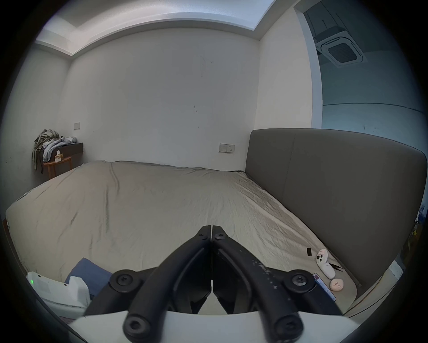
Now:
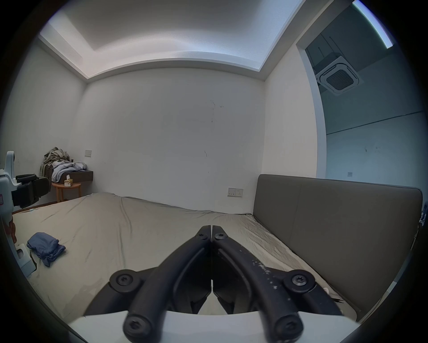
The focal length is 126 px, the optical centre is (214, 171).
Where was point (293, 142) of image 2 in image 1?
[287, 96]
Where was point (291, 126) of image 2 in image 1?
[285, 81]
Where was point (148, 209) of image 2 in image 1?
[138, 169]
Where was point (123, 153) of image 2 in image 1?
[111, 118]
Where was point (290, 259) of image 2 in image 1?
[283, 215]
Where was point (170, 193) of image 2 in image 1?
[160, 152]
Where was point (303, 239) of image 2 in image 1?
[297, 194]
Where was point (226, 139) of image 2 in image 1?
[217, 94]
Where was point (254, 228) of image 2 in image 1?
[246, 184]
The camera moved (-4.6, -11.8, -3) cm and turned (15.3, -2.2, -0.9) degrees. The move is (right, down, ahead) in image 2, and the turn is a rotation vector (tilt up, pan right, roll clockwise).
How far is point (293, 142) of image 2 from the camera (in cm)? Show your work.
Same point in image 1: (287, 96)
Lens distortion: too large to triangulate
Depth ≈ 90.2 cm
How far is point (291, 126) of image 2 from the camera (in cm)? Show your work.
Same point in image 1: (285, 81)
Lens distortion: too large to triangulate
Depth ≈ 93.0 cm
